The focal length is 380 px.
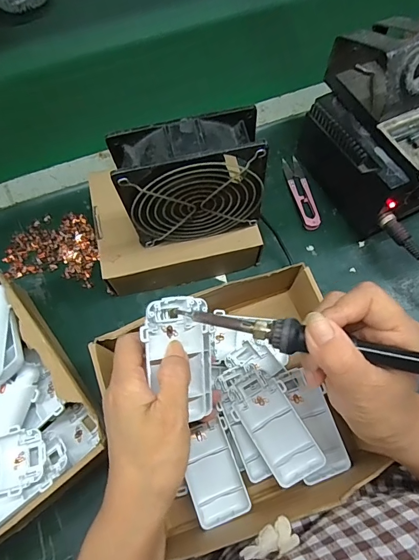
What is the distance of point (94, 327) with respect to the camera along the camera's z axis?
0.406 m

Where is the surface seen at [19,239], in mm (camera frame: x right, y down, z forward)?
(-221, -47, 446)

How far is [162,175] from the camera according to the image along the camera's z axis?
0.289 metres

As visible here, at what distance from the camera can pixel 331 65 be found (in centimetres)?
40.6

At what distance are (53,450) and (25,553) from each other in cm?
9.5

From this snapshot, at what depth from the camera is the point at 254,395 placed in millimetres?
347

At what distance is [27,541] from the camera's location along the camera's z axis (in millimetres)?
340

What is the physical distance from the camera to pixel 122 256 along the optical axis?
1.258 feet

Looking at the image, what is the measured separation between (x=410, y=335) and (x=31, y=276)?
377 mm

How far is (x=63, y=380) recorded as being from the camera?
32.1 cm

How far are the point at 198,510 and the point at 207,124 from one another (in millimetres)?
315

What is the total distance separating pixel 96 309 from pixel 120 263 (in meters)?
0.067

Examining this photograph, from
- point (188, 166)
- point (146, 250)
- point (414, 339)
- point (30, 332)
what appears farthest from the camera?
point (146, 250)

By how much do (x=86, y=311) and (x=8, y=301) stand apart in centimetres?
8.2

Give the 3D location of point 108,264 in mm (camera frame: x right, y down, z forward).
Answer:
(-100, -15, 381)

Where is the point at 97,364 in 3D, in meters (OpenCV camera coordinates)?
(-0.095, 0.071, 0.325)

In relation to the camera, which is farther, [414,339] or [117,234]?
[117,234]

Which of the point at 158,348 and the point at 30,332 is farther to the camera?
the point at 30,332

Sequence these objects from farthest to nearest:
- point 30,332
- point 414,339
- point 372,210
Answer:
1. point 372,210
2. point 30,332
3. point 414,339

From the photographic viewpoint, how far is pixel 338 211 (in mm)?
457

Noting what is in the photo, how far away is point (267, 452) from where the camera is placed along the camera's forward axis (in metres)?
0.338

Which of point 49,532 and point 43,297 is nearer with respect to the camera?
point 49,532

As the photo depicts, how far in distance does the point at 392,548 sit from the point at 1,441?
11.95 inches
